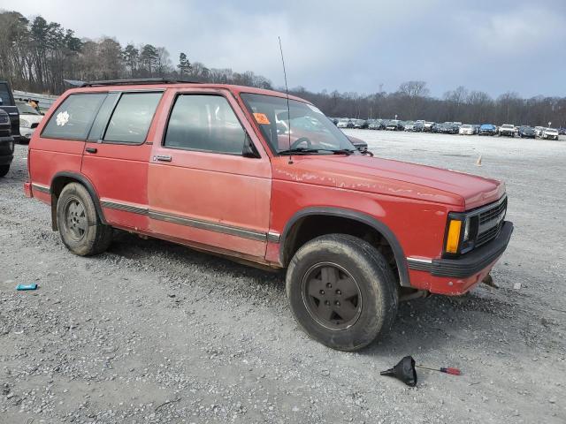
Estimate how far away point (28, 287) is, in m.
3.930
